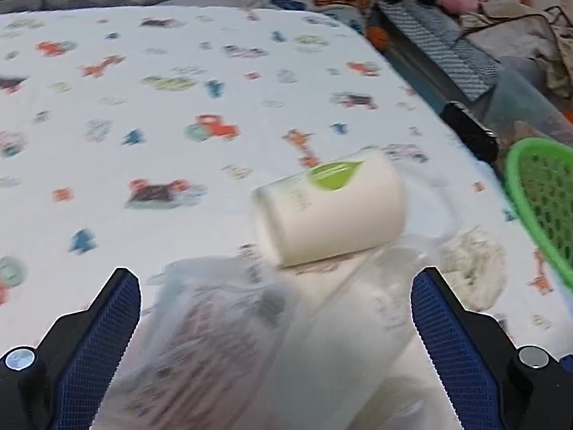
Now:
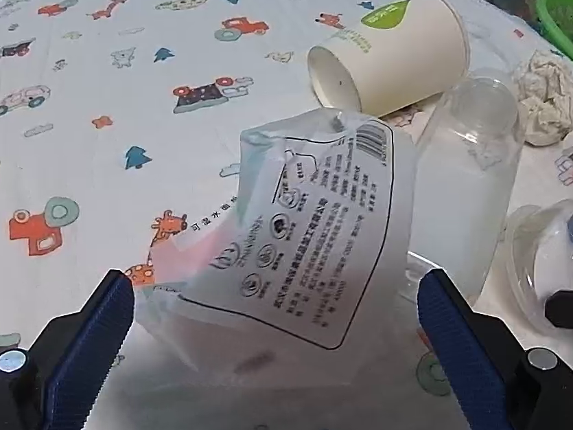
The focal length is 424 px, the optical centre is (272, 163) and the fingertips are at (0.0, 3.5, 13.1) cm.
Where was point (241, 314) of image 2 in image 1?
[124, 423]
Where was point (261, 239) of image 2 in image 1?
[149, 378]
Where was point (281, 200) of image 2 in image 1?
[172, 354]
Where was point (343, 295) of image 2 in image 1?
[208, 429]
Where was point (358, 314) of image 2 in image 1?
out of view
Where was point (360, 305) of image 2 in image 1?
out of view
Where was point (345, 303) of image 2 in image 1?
out of view
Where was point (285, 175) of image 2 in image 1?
[188, 323]
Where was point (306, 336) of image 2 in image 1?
out of view
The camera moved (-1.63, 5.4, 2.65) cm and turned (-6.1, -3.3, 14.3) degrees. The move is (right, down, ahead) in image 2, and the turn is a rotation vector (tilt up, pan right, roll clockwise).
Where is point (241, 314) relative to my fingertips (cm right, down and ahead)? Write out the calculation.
Same point in image 1: (124, 423)
Lens distortion: too large to triangulate
Depth ≈ 12.7 cm
Right of the camera ≈ -1.0 cm
Down from the camera ≈ 4.7 cm
Offset = (right, down, depth) - fingertips = (-1.0, 4.7, 12.7) - (0.0, 3.5, 13.1) = (-1.0, 1.2, -0.4) cm
Between the fingers? maybe
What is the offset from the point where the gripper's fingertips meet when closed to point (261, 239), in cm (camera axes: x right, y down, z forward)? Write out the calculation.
Same point in image 1: (149, 378)
Lens distortion: too large to triangulate
Depth ≈ 13.1 cm
Right of the camera = (x - centre x) · depth / focal length = (261 - 272) · 13.1 / 424 = -0.3 cm
Down from the camera = (y - centre y) · depth / focal length = (239 - 163) · 13.1 / 424 = 2.3 cm
Offset = (right, down, depth) - fingertips = (-0.3, 2.3, 13.1) - (0.0, 3.5, 13.1) = (-0.3, -1.2, 0.0) cm
Between the fingers? maybe
